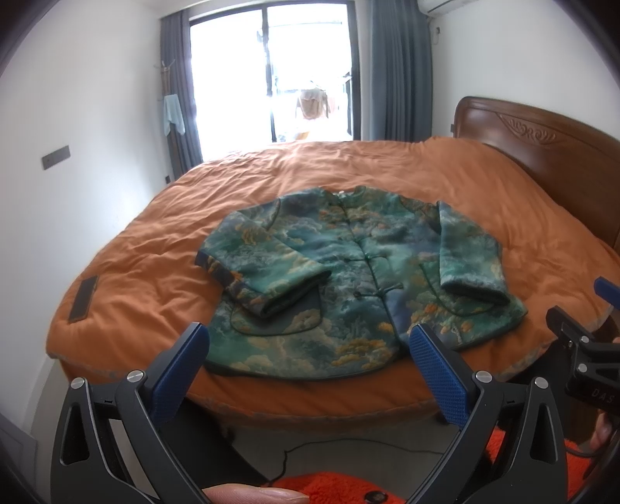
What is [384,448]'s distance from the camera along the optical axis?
0.576m

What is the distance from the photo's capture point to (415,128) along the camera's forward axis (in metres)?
2.305

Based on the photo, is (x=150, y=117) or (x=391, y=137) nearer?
(x=150, y=117)

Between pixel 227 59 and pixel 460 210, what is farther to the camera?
pixel 227 59

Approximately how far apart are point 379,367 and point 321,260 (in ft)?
0.797

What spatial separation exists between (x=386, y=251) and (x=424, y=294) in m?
0.131

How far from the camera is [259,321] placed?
1.134 ft

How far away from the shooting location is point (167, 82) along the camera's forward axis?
166.9cm

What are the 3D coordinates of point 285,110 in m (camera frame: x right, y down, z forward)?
(-0.315, -1.889, 2.640)

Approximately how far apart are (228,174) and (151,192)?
159.9 cm

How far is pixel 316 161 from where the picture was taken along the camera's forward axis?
1.157 metres

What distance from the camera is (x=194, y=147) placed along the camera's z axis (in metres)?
2.379

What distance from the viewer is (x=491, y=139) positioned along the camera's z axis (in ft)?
4.046

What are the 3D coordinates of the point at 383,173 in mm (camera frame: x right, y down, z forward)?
(339, -389, 1019)

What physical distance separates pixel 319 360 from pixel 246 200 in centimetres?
62.9

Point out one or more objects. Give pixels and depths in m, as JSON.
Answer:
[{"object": "orange bedcover", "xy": [154, 279], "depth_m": 0.466}]

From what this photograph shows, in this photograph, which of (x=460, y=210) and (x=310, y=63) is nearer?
(x=460, y=210)

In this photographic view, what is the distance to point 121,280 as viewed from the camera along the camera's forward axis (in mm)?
448
